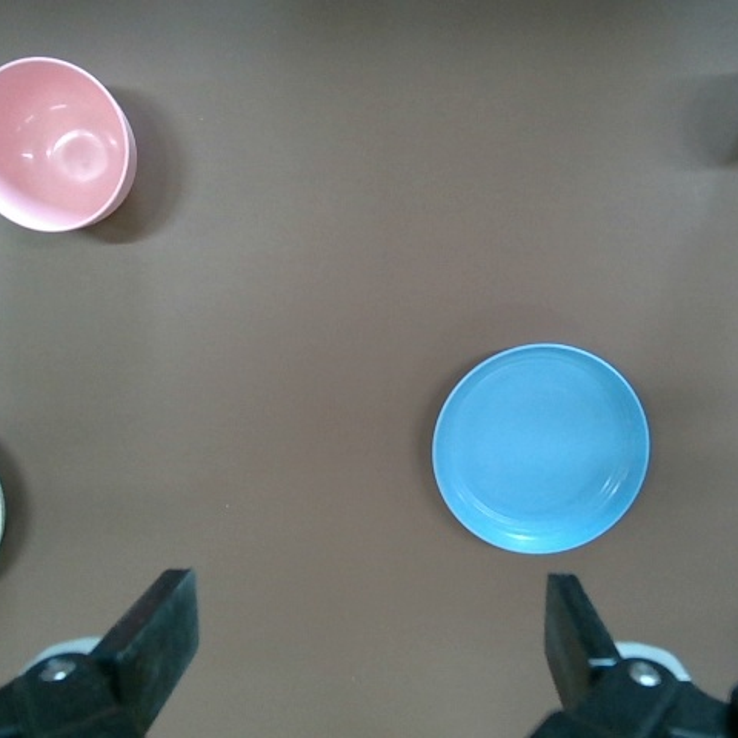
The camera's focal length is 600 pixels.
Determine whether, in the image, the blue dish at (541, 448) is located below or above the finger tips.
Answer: above
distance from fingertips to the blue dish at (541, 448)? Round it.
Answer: 42 centimetres
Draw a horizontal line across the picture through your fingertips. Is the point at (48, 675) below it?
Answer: yes
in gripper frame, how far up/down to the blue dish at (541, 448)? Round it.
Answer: down 6 centimetres
